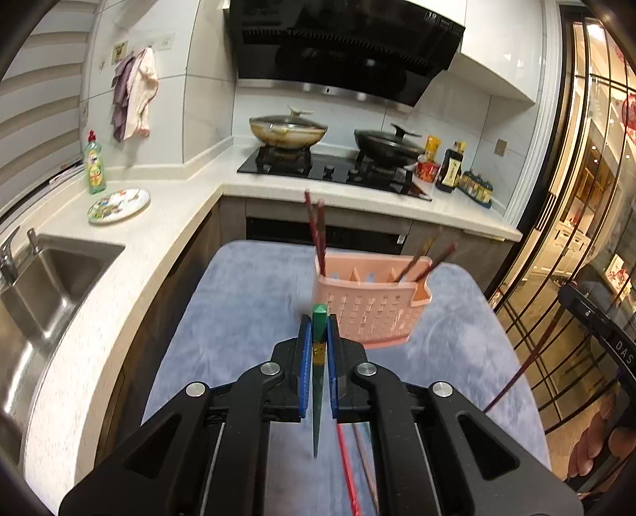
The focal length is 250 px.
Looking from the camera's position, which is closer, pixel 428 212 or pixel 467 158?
pixel 428 212

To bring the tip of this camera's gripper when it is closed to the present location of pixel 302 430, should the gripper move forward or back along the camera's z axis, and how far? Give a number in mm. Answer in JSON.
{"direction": "forward", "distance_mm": 138}

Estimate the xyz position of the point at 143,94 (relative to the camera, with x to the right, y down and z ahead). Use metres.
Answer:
(-0.544, -0.508, 0.480)

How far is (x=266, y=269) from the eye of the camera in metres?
0.526

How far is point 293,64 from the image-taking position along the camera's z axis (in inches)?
33.55

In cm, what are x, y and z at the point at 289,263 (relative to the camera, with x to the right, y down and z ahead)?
(-6.6, 1.3, 55.5)

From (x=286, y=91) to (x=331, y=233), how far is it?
2.631 feet

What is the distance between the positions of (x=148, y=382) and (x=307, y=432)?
1.059 feet

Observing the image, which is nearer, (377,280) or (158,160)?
(377,280)

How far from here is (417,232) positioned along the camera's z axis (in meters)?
0.882

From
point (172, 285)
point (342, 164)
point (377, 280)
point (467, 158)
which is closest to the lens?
point (377, 280)

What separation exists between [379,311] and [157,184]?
763 mm

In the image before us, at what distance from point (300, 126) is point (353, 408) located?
0.904 m

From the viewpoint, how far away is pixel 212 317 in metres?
0.399

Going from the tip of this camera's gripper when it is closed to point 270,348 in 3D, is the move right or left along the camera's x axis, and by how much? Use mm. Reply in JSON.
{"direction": "left", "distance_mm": 78}

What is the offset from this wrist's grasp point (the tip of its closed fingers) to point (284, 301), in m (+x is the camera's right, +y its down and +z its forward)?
(-0.066, 0.049, 0.328)

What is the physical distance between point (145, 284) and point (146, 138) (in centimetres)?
59.1

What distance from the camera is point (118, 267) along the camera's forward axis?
0.347 meters

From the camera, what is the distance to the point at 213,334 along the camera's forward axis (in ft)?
1.214

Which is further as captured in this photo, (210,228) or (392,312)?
(210,228)

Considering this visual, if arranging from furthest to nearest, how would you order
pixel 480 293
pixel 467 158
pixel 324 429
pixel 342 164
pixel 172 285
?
1. pixel 467 158
2. pixel 342 164
3. pixel 480 293
4. pixel 172 285
5. pixel 324 429

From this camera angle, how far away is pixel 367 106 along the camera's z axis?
109.2 cm

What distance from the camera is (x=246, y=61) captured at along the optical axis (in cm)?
81.3

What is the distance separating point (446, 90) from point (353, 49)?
0.639 metres

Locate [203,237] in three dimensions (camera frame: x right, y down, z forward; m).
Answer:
(-0.326, -0.056, 0.636)

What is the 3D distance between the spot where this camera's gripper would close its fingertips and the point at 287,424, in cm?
24.2

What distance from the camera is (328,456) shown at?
0.240 meters
